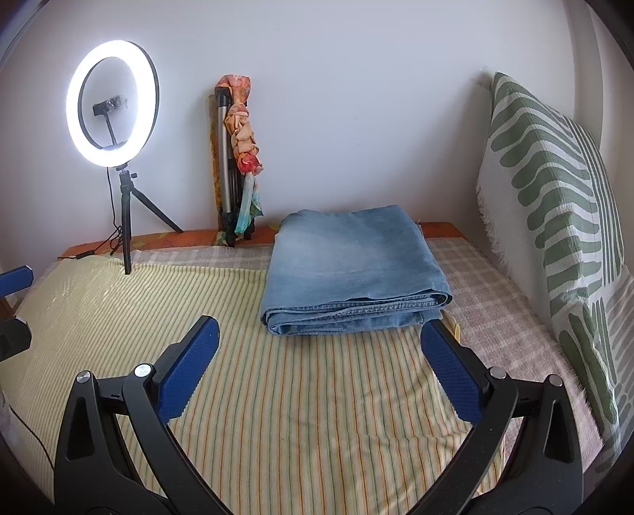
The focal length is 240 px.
Q: What's the range from the camera to the spot at pixel 499,328? No need to be exact. Don't use digits.
A: two hundred eighty-one millimetres
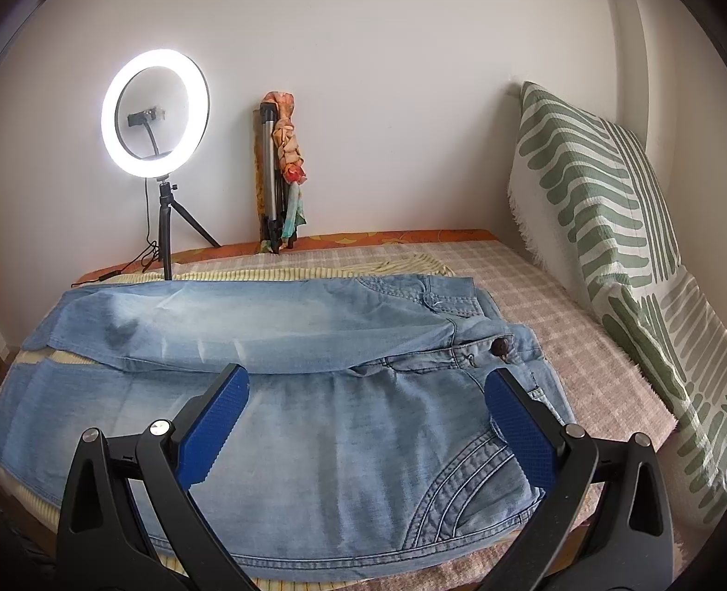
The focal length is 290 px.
Q: What's the range from the camera to the spot at pixel 597,345? No need to be exact. Don't use digits.
A: three hundred twenty-nine millimetres
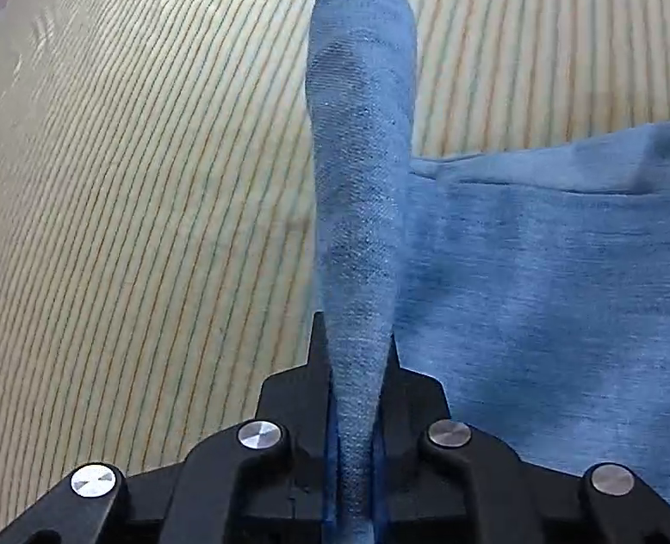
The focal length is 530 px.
Q: What's the range from the camera to the spot at pixel 189,153? No need to be exact. Don't use digits.
A: two hundred eighty-one millimetres
